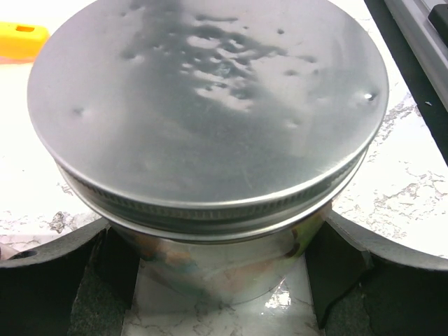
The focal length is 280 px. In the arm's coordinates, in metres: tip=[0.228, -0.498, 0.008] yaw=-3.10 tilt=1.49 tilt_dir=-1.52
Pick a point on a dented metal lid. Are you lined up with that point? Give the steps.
Dented metal lid: pixel (204, 105)
Going straight down, the gripper lands at: (224, 203)
Offset right in the image ≈ 0.002 m
Offset up in the image ≈ -0.026 m, ignoring height (the point only appears above the landing spot because of the viewpoint)
Image right, in the arm's axes = (cos(yaw), sin(yaw)) = (cos(-3.10), sin(-3.10)) = (-0.999, -0.042)
Image up, in the arm's axes = (-sin(yaw), cos(yaw)) = (0.042, -0.999)
Move = offset right × image right + offset up × image up = 0.002 × (-0.999, -0.042) + (-0.026) × (0.042, -0.999) = (-0.003, 0.026) m
Goal = tip + move = (0.228, -0.498) + (-0.003, 0.026) = (0.225, -0.472) m
Distance to move = √((-0.003)² + 0.026²) = 0.026 m
Lined up (within 0.02 m)? 0.026 ≥ 0.02, so no
